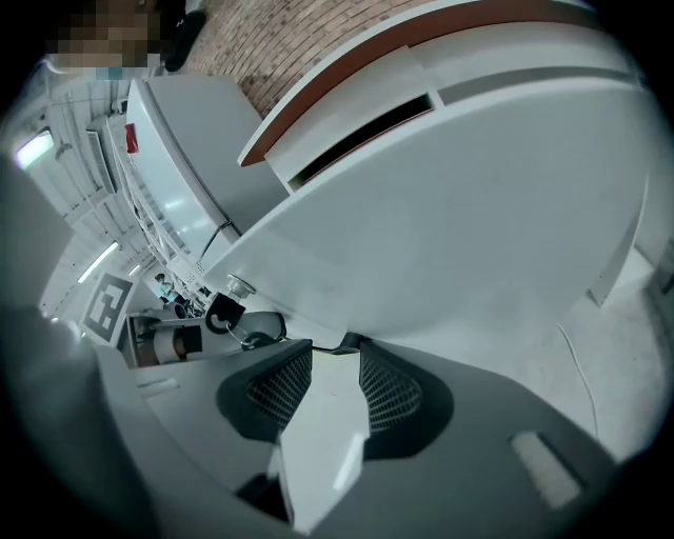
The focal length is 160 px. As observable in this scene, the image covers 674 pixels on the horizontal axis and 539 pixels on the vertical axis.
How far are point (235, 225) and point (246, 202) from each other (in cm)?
10.7

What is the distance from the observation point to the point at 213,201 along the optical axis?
424mm

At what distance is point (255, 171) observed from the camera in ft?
1.794

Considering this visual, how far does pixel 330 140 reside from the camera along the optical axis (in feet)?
0.756

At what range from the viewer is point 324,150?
244mm

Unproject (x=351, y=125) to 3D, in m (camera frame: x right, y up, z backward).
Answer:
(0.021, 0.213, -0.204)

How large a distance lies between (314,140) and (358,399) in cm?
74.5

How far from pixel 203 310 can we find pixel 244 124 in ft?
10.276

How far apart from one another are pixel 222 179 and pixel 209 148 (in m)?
0.142

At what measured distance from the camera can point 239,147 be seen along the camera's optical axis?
49.8cm

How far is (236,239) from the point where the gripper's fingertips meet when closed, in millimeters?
501

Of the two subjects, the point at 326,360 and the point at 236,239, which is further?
the point at 326,360

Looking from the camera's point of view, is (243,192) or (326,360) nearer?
(243,192)

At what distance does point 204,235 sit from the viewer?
1.591 ft

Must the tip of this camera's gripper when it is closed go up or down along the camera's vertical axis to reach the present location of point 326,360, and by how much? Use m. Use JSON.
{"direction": "down", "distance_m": 0.376}

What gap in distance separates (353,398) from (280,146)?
765 millimetres

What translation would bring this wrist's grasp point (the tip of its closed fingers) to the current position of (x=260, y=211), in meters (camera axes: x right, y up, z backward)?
(-0.287, 0.249, -0.454)

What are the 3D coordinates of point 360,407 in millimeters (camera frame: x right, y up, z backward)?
(81, -510, -442)

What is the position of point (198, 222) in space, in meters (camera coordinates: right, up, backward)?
(-0.490, 0.140, -0.450)

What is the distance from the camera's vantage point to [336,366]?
1.936ft

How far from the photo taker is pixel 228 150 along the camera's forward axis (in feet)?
1.545

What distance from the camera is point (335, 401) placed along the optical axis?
19.29 inches

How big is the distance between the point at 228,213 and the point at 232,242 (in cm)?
10.4
